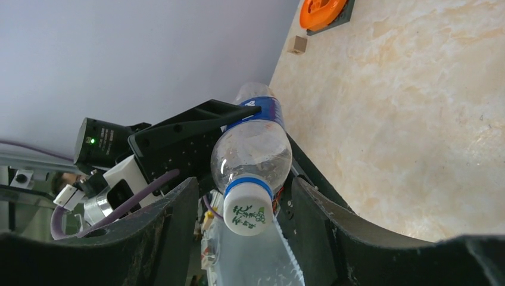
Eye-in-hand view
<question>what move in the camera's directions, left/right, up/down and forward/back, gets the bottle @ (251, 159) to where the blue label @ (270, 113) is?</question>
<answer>Right: 18 mm, then up: 41 mm, then forward: 63 mm</answer>
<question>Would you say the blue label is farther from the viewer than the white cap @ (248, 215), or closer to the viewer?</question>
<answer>Farther</answer>
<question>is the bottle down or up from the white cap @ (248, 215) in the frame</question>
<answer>Up</answer>
